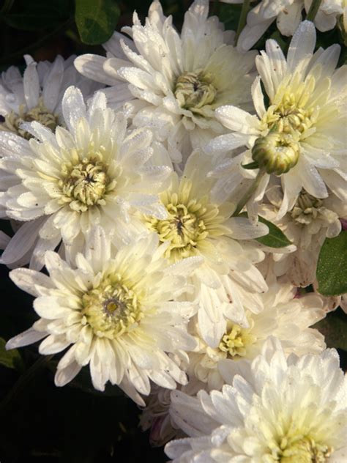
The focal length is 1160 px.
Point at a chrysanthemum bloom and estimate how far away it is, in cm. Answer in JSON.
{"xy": [214, 245], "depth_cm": 36.9}
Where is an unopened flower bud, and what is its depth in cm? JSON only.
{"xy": [276, 152], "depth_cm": 33.2}
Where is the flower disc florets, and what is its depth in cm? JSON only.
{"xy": [184, 222], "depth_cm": 36.9}
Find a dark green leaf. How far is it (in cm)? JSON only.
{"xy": [271, 235], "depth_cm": 36.5}
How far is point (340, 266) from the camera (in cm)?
37.6
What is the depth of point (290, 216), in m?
0.39
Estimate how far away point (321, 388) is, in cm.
34.6
